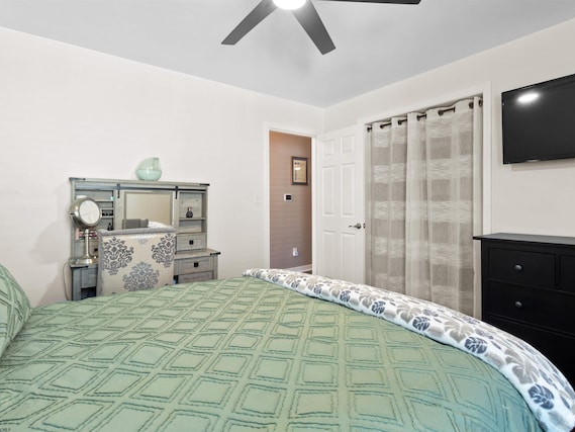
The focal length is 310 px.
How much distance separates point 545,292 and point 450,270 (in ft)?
3.34

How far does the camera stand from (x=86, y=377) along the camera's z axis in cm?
84

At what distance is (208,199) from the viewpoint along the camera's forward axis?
3351mm

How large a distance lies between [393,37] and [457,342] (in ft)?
7.77

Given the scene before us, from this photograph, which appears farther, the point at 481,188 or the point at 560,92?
the point at 481,188

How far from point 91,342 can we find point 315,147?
363cm

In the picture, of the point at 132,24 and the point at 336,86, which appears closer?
the point at 132,24

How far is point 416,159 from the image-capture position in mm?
3198

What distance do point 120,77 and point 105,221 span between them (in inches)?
51.7

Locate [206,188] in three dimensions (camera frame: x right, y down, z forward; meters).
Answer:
(-0.82, -0.28, 3.19)

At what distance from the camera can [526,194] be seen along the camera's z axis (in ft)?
8.04

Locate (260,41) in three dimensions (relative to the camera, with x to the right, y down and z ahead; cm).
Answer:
(-22, -141, 255)

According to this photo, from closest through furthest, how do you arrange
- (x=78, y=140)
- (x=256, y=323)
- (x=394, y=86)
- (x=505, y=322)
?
(x=256, y=323) → (x=505, y=322) → (x=78, y=140) → (x=394, y=86)

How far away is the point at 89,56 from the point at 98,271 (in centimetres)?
189

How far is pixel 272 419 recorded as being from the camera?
0.67 metres

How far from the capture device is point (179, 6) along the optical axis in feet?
6.95

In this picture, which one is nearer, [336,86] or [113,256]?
[113,256]

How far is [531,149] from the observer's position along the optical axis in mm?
2333

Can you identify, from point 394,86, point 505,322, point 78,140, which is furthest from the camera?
point 394,86

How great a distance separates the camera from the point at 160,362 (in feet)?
3.03

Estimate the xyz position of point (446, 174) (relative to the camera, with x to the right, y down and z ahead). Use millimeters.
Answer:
(1520, -397, 2988)

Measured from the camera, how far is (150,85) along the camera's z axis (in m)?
3.01

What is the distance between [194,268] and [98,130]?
1.48m
